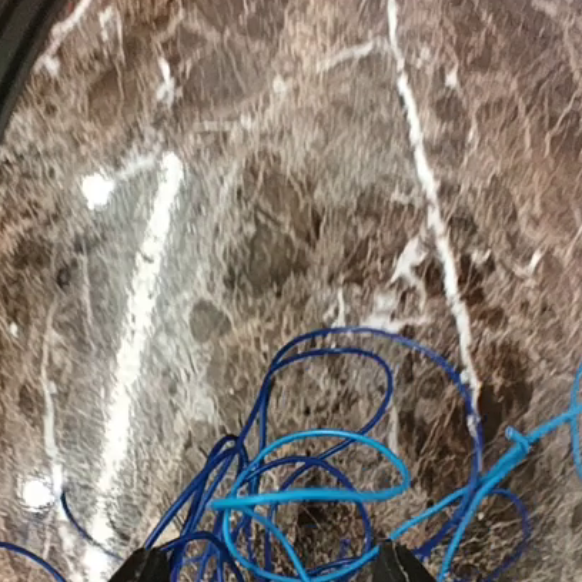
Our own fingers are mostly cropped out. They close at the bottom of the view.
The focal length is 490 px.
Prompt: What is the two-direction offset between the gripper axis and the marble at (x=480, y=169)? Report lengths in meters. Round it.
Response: 0.09 to the right; 0.07 up

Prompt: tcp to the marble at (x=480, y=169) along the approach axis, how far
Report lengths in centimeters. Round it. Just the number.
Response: 14

